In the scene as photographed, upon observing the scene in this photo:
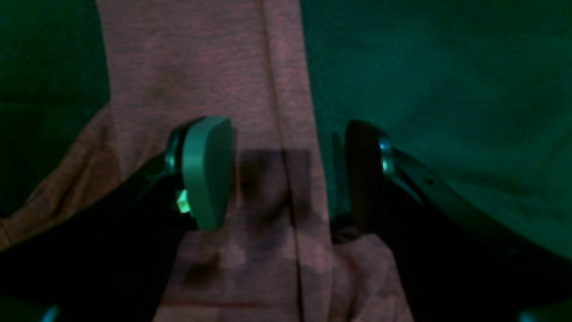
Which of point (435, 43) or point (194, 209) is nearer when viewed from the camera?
point (194, 209)

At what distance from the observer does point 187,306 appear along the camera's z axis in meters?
0.136

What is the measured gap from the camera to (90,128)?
0.132 metres

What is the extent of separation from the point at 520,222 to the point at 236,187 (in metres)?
0.180

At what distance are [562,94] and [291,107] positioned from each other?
16.7cm

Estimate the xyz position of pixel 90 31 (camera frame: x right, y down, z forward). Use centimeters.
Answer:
(-9.8, -6.5, 12.8)

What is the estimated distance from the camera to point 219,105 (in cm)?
13.6

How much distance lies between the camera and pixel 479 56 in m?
0.148

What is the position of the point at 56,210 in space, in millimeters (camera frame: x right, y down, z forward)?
(-119, 26, 134)

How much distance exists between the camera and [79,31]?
128mm

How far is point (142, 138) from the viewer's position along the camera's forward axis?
5.28 inches

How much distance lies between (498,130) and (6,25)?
0.888 ft

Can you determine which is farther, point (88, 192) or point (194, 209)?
point (88, 192)

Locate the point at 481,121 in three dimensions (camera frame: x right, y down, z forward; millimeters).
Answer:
(115, -23, 154)

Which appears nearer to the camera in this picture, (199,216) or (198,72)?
(199,216)

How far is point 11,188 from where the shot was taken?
0.134 metres

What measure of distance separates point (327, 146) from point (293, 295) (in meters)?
0.084

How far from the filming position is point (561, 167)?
16.4 centimetres

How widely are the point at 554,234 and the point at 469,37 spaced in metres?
0.141

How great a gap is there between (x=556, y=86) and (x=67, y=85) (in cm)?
27.4

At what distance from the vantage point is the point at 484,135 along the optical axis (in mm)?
155
